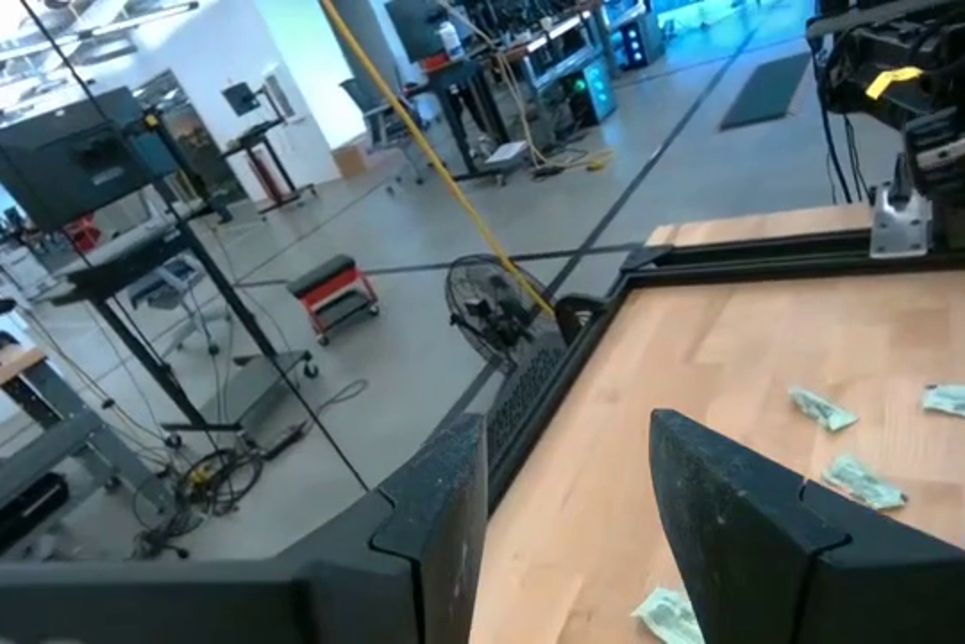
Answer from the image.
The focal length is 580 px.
The forward offset of the paper at 849,474 from the gripper's fingertips along the tool axis is 270 millimeters.
Depth aside, aligning with the paper at 849,474 needs a move of 242 millimeters right and 194 millimeters down.
